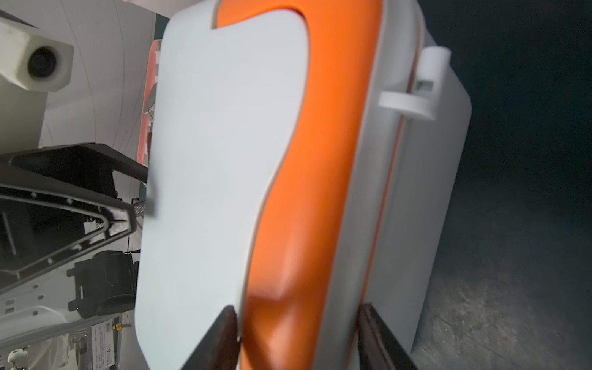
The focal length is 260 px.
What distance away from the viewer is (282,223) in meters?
0.085

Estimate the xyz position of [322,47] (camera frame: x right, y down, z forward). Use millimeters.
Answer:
(8, -39, 76)

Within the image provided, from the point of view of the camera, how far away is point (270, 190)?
88 millimetres

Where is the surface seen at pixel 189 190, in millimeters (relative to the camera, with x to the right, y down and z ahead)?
(-53, 3, 126)

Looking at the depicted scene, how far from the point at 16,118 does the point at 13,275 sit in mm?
86

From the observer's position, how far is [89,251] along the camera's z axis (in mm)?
159

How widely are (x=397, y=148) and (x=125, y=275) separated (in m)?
0.480

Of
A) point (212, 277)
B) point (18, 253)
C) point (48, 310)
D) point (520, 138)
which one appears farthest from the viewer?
point (48, 310)

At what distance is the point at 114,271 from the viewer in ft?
1.326

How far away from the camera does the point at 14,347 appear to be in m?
0.373

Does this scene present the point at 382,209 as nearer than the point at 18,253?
Yes

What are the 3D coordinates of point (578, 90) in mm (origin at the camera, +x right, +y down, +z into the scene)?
(160, -50, 146)

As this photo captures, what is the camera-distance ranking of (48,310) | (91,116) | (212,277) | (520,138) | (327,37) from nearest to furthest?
1. (327,37)
2. (212,277)
3. (520,138)
4. (48,310)
5. (91,116)

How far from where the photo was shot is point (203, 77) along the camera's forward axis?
0.118 m

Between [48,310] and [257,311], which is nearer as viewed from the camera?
[257,311]

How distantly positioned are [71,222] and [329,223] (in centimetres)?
16.3

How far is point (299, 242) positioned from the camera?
0.082 m

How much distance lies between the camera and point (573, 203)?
0.485 ft

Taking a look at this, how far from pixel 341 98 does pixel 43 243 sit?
0.185m

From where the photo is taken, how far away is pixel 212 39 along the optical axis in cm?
11.6

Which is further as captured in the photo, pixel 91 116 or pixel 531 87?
pixel 91 116

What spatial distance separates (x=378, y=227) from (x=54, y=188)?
168 millimetres
